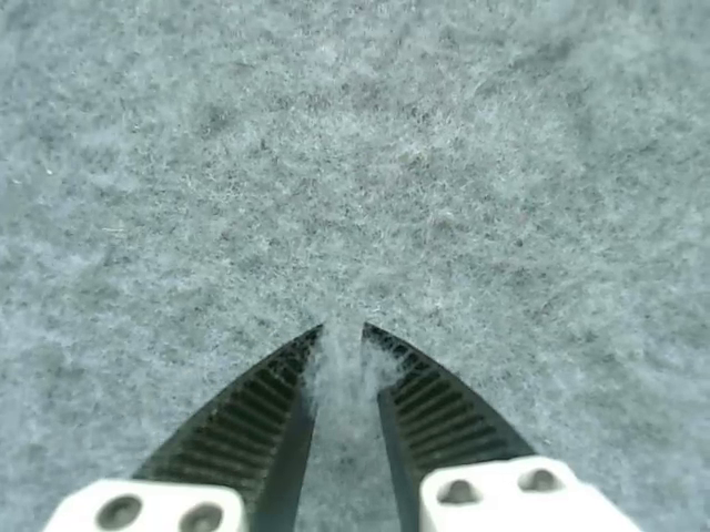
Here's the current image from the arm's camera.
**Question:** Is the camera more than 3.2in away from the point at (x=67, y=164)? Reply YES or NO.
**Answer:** YES

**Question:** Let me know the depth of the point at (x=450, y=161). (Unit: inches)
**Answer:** 5.5

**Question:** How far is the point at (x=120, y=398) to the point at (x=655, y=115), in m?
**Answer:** 0.165

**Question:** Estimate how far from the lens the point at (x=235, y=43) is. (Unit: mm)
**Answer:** 145

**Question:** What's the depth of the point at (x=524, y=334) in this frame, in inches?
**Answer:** 5.3

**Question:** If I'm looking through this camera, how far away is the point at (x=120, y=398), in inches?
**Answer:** 5.3

